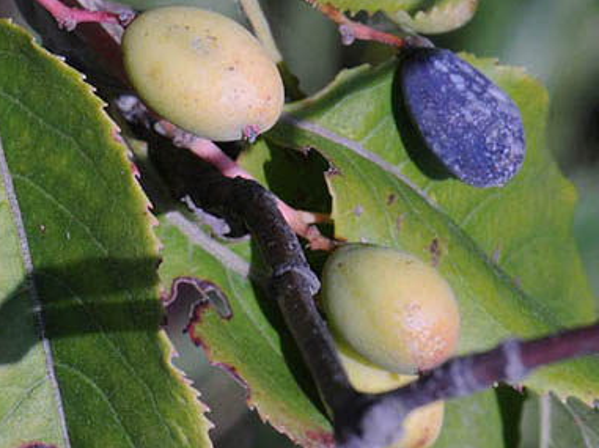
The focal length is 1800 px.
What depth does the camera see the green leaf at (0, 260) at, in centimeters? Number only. 12.7
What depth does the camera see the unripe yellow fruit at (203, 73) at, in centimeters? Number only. 12.7
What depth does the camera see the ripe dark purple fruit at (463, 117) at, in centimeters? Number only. 13.9
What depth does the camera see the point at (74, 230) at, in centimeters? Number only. 12.6
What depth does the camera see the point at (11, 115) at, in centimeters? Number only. 12.9
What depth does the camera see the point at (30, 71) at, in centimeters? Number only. 12.8
